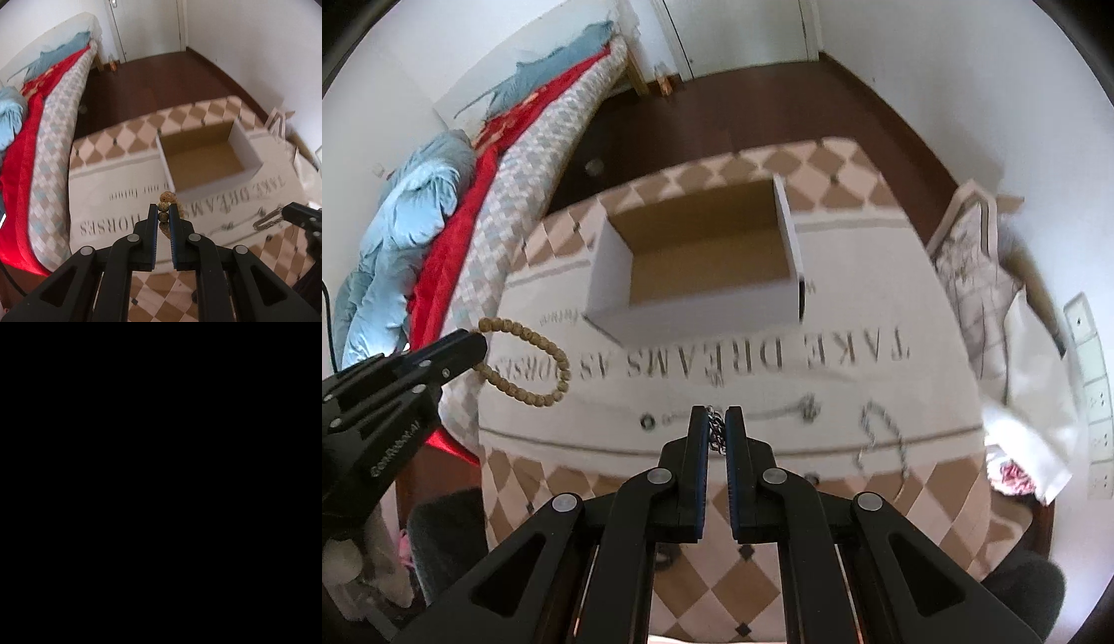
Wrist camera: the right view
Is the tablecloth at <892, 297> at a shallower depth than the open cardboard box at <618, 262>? Yes
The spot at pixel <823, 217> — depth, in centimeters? Approximately 31.4cm.
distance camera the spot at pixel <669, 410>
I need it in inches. The spot at pixel <669, 410> sits about 10.4in away.
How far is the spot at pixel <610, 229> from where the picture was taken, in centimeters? 30.2cm from the camera.
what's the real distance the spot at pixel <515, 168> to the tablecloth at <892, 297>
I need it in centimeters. Close to 82.3cm.
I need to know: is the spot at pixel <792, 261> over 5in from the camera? Yes
